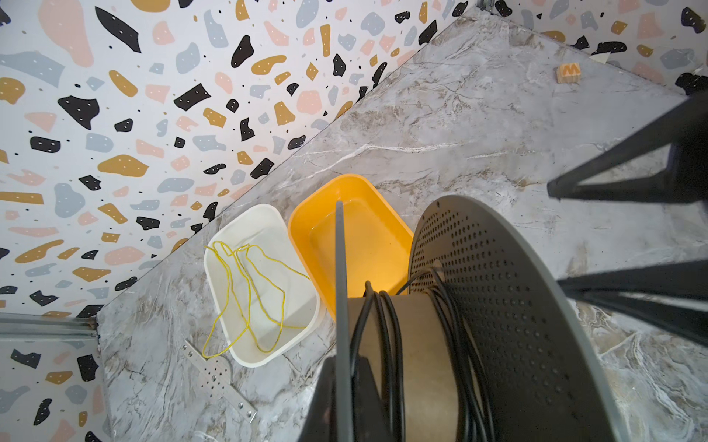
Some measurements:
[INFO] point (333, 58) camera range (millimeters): 506
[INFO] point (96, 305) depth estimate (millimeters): 561
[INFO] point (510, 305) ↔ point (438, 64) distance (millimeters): 618
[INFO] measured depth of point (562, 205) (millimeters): 391
